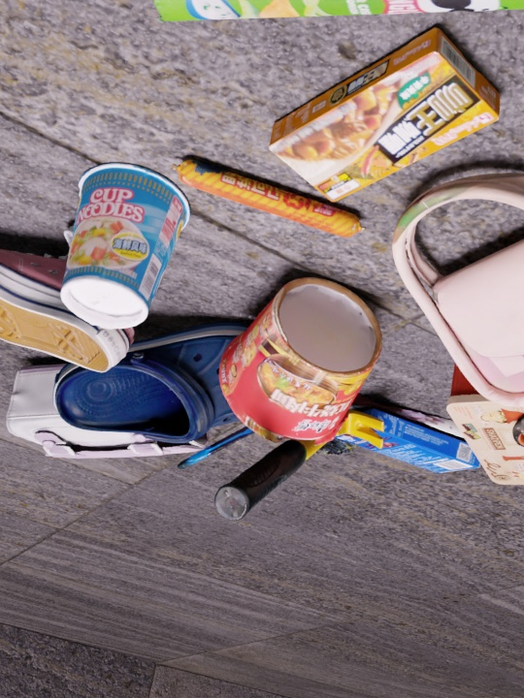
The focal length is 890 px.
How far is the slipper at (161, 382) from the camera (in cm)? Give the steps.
Opposite edges: (57, 376), (244, 330)
Real size across the view: about 19.4 cm
Size in pixels = sqrt((244 - 57)^2 + (376 - 330)^2) = 193 px
Depth = focal length * real size / size in pixels = 890 * 19.4 / 193 = 89.5 cm
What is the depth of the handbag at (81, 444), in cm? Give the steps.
Opposite edges: (23, 368), (185, 454)
Real size across the view: about 21.6 cm
Size in pixels = sqrt((185 - 23)^2 + (454 - 368)^2) = 183 px
Depth = focal length * real size / size in pixels = 890 * 21.6 / 183 = 105.0 cm
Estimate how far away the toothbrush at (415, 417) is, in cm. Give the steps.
Opposite edges: (355, 400), (461, 432)
Real size across the view: about 12.9 cm
Size in pixels = sqrt((461 - 355)^2 + (432 - 400)^2) = 111 px
Depth = focal length * real size / size in pixels = 890 * 12.9 / 111 = 103.4 cm
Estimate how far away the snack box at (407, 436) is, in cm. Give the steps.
Opposite edges: (335, 437), (478, 466)
Real size across the view: about 17.2 cm
Size in pixels = sqrt((478 - 335)^2 + (466 - 437)^2) = 146 px
Depth = focal length * real size / size in pixels = 890 * 17.2 / 146 = 104.8 cm
